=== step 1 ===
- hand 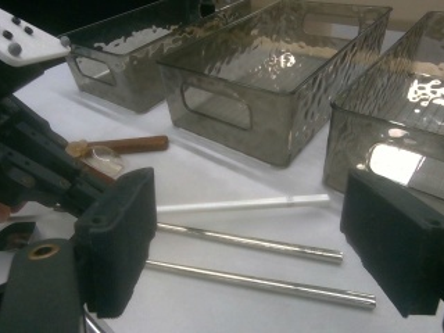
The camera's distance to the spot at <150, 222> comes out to 0.094 meters.
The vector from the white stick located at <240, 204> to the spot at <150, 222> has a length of 0.160 meters.
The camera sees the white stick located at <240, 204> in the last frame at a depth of 0.249 meters.
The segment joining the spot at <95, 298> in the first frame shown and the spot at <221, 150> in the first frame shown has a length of 0.242 meters.
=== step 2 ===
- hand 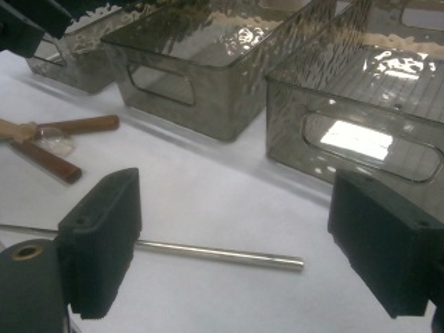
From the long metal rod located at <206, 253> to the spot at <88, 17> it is 0.453 meters.
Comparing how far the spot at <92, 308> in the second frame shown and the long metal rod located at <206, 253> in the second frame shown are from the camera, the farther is the long metal rod located at <206, 253> in the second frame shown.
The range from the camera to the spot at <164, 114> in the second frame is 0.309 meters.
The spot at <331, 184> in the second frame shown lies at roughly 0.240 meters from the camera.
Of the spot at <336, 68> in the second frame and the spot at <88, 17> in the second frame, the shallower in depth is the spot at <336, 68> in the second frame.
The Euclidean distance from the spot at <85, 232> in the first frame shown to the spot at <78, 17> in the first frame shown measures 0.642 meters.
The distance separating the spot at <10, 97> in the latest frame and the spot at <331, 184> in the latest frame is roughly 0.400 meters.
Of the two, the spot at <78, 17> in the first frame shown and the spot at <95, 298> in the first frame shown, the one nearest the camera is the spot at <95, 298> in the first frame shown.
